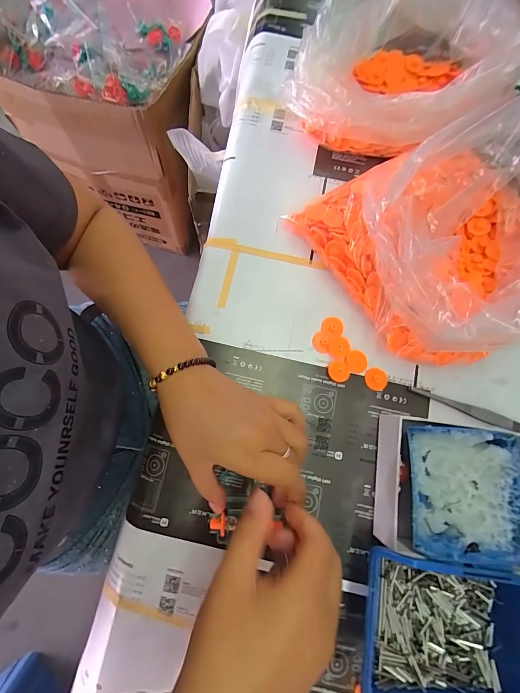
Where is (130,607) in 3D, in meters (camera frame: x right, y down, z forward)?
(-0.113, 0.225, 0.267)

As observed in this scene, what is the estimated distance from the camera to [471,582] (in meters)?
0.28

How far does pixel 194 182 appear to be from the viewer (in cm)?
55.8

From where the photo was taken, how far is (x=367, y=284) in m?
0.31

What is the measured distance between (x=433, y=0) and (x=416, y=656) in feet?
2.01

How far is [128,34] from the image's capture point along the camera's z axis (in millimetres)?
632

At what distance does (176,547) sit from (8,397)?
0.660 feet

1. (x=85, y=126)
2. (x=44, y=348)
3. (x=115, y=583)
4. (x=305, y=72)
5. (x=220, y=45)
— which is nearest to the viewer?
(x=44, y=348)

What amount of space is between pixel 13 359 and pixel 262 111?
0.38 m

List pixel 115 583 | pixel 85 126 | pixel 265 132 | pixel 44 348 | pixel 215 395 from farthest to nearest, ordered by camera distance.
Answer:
pixel 85 126, pixel 265 132, pixel 115 583, pixel 215 395, pixel 44 348

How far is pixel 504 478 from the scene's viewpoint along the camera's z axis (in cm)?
27.3

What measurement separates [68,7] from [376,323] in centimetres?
90.3

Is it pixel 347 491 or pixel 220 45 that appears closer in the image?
pixel 347 491

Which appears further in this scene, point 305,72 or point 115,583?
point 305,72

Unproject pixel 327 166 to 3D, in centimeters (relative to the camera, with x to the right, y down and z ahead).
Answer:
(7.6, -21.1, 36.5)

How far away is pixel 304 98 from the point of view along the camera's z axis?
1.058 ft

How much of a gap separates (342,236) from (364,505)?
255mm

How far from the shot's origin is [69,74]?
59.8cm

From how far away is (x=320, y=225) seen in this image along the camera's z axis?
1.045ft

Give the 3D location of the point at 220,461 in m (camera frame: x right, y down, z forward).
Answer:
(-0.031, 0.086, 0.235)

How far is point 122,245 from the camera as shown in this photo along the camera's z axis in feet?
0.94

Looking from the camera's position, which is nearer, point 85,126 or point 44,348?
point 44,348

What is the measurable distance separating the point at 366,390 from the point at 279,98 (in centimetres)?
33.6
